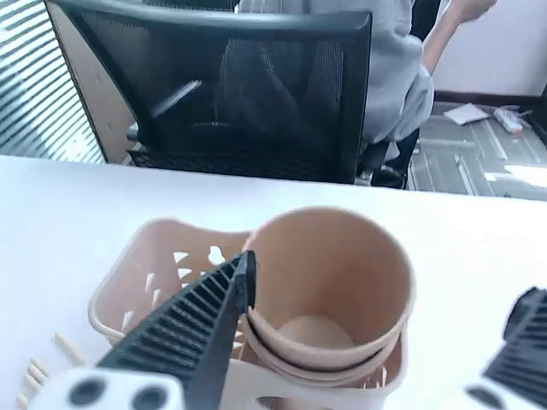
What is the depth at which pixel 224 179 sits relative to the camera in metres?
0.513

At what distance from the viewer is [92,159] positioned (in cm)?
112.3

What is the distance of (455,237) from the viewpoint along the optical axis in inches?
16.94

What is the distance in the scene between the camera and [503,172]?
1.664 meters

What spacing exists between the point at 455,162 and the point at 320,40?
1486mm

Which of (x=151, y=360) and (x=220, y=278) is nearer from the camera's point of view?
(x=151, y=360)

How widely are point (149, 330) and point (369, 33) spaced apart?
1.377ft

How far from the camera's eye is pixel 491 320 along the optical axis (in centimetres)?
35.4

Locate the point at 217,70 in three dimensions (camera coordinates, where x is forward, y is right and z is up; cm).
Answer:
(55.7, -7.3, 18.5)

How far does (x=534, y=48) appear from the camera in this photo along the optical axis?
6.297ft

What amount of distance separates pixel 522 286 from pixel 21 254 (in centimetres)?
52.0

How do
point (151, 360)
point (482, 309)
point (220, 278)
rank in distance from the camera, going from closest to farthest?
point (151, 360) → point (220, 278) → point (482, 309)

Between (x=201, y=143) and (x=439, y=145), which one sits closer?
(x=201, y=143)

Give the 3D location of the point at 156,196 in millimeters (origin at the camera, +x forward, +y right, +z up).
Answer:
(492, -142, 3)

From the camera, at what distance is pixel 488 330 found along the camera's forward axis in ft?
1.137

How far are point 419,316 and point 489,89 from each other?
2.172 metres

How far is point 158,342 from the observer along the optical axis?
0.291ft
